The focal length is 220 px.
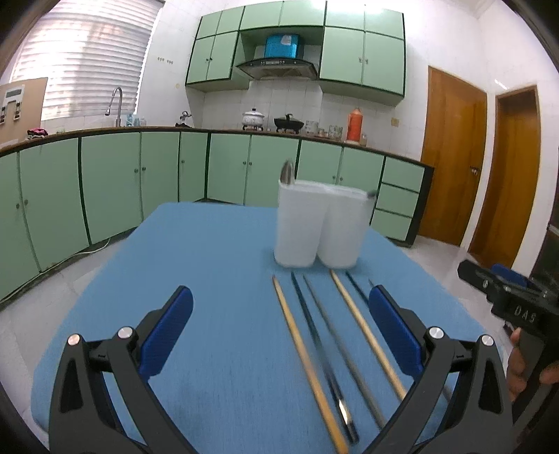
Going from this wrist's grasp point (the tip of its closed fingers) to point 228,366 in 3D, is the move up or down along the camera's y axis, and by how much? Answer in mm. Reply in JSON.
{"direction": "down", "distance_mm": 86}

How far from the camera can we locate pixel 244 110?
2.31 meters

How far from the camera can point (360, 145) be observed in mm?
1727

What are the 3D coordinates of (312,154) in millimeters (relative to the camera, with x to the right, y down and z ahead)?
(268, -646, 1758)

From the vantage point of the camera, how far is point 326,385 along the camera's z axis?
5.85 inches

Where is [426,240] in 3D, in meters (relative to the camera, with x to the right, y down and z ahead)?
(1.658, 0.122, 2.061)

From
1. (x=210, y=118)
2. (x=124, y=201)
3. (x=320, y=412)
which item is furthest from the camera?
(x=210, y=118)

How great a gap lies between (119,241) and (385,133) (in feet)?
8.68

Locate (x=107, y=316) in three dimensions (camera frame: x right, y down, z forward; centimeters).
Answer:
(-19.6, 9.7, 16.7)

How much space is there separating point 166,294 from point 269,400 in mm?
172

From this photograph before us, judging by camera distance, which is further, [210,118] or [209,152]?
[210,118]

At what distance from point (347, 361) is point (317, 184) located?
0.880 feet

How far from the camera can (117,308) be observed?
18.4 cm

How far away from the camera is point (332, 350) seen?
7.41 inches

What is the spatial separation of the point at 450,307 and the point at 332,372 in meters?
0.24

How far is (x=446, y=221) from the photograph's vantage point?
203.9 centimetres

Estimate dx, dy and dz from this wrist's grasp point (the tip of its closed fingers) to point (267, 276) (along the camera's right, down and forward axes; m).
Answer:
(-0.019, 0.031, 0.169)

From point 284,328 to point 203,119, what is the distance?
9.773 feet

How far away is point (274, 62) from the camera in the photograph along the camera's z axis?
1.61 meters

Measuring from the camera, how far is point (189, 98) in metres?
2.11

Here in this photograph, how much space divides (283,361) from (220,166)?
83.71 inches

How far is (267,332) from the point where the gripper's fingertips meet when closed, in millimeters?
103

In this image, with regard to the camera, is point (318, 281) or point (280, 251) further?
point (280, 251)

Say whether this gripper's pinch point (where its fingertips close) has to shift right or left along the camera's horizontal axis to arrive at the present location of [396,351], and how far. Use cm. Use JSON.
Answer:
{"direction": "right", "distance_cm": 5.0}

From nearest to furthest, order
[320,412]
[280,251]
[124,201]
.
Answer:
[320,412] < [280,251] < [124,201]

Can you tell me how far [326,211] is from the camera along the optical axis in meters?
0.31

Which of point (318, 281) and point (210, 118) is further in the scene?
point (210, 118)
